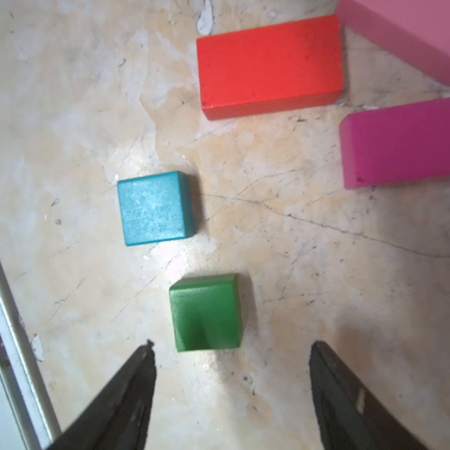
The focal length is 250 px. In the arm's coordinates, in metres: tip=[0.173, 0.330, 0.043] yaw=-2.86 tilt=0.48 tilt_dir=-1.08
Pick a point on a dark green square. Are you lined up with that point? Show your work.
Dark green square: pixel (205, 312)
Spot straight below the gripper: (234, 342)
Error right in the image ≈ -0.013 m
Error up in the image ≈ 0.012 m
Image right, in the arm's axes = (cos(yaw), sin(yaw)) = (cos(-2.86), sin(-2.86)) = (-0.961, -0.278)
Image up, in the arm's axes = (-sin(yaw), cos(yaw)) = (0.278, -0.961)
Move = error right × image right + error up × image up = -0.013 × (-0.961, -0.278) + 0.012 × (0.278, -0.961) = (0.016, -0.008) m
Target = tip + move = (0.173, 0.330) + (0.016, -0.008) = (0.189, 0.322) m
Length of the move = √(0.016² + (-0.008)²) = 0.018 m
Lined up (within 0.02 m)? 0.018 < 0.02, so yes
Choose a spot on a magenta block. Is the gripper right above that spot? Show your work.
Magenta block: pixel (428, 139)
Spot straight below the gripper: (234, 342)
Error right in the image ≈ 0.079 m
Error up in the image ≈ 0.082 m
Image right, in the arm's axes = (cos(yaw), sin(yaw)) = (cos(-2.86), sin(-2.86)) = (-0.961, -0.278)
Image up, in the arm's axes = (-sin(yaw), cos(yaw)) = (0.278, -0.961)
Move = error right × image right + error up × image up = 0.079 × (-0.961, -0.278) + 0.082 × (0.278, -0.961) = (-0.053, -0.101) m
Target = tip + move = (0.173, 0.330) + (-0.053, -0.101) = (0.120, 0.229) m
Length of the move = √((-0.053)² + (-0.101)²) = 0.114 m
Lined up (within 0.02 m)? 0.114 ≥ 0.02, so no
